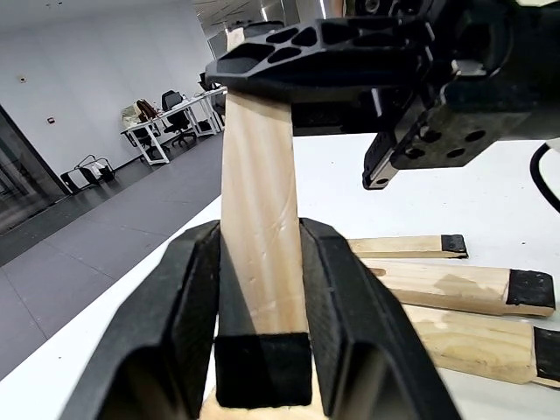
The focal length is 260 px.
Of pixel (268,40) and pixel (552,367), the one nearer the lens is pixel (268,40).
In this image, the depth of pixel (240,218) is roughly 9.4 centimeters.
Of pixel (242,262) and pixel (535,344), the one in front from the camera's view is pixel (242,262).
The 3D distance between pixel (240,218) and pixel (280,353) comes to 4.5 centimeters.
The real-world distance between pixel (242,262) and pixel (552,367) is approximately 21.8 centimeters.
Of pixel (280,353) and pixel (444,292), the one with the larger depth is pixel (444,292).
